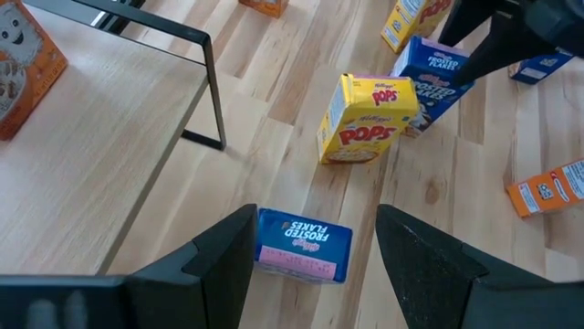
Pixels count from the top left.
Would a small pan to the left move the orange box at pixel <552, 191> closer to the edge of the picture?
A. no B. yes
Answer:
B
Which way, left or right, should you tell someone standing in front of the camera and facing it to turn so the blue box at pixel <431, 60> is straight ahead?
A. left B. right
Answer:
A
